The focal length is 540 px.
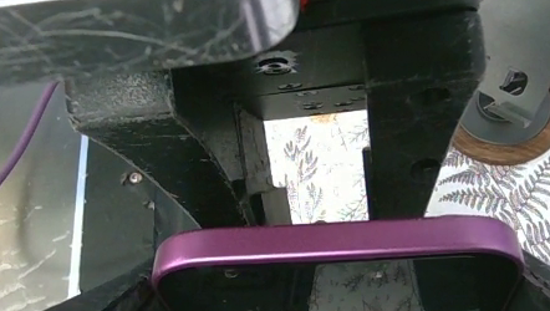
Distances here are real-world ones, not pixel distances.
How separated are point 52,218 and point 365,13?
16.14 inches

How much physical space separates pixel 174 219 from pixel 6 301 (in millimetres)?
140

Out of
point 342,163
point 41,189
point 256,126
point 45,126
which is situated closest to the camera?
point 256,126

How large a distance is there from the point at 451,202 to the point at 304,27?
29.9cm

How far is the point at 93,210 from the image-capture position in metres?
0.443

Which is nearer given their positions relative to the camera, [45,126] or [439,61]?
[439,61]

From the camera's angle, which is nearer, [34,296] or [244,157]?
[244,157]

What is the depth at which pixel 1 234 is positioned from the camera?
1.500 feet

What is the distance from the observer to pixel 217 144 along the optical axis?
0.125 meters

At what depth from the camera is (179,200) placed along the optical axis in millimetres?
138

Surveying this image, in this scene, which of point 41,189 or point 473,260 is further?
point 41,189

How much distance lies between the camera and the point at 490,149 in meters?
0.368

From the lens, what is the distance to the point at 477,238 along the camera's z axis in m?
0.095

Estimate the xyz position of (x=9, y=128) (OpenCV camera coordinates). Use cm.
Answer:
(-23.2, -2.3, 50.8)

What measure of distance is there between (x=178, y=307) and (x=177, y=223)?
0.305 metres

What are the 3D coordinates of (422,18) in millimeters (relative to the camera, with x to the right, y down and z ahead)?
(27, -25, 96)

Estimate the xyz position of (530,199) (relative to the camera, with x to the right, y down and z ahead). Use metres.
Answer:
(0.177, 0.030, 0.352)

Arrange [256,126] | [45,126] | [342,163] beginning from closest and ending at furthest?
[256,126]
[342,163]
[45,126]

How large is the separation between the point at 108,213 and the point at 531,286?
0.384m

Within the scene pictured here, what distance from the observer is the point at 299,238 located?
9.8cm

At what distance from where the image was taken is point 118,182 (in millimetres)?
449

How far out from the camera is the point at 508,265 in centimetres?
9.7
